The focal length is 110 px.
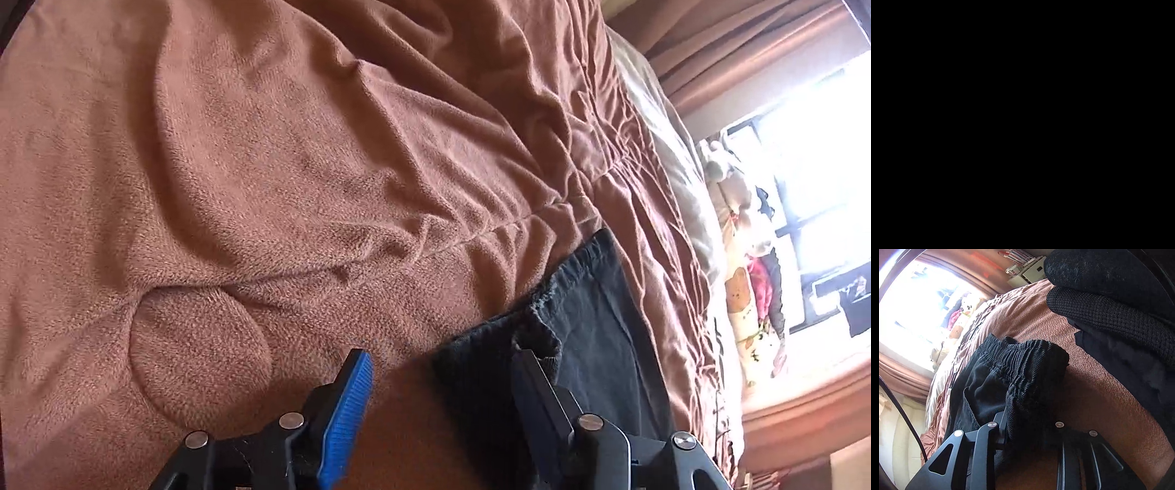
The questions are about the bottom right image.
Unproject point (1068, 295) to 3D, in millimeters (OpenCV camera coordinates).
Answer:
(37, -67, 80)

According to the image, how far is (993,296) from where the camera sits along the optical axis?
1.24 metres

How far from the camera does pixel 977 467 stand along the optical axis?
0.132ft

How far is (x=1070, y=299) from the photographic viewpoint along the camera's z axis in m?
0.08

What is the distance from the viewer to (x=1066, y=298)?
8.2 cm

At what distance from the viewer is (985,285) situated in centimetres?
113.8

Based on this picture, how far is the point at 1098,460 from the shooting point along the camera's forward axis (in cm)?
4.2

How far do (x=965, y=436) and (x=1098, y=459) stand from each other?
86 millimetres

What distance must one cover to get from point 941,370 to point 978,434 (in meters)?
1.03

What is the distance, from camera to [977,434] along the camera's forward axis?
0.215ft

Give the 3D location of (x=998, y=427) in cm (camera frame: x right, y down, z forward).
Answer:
(-2.0, 3.9, 7.7)

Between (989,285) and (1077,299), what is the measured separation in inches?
64.29

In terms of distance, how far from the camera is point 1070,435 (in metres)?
0.07

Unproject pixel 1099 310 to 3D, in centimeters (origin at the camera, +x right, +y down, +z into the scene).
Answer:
(5.0, -4.4, 6.0)

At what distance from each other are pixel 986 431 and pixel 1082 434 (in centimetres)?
6.6

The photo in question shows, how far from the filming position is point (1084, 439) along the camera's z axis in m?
0.06
